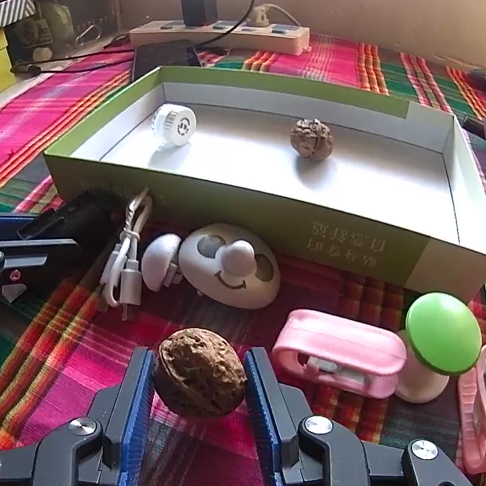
> If the plaid cloth at (38, 351) were dragged vertically to the bottom of the photo, would the bottom-right quarter contain it?
A: yes
B: no
B: no
> Pushing the plaid cloth at (38, 351) leftward: does that bring it nearer the image centre?
A: no
B: yes
A: no
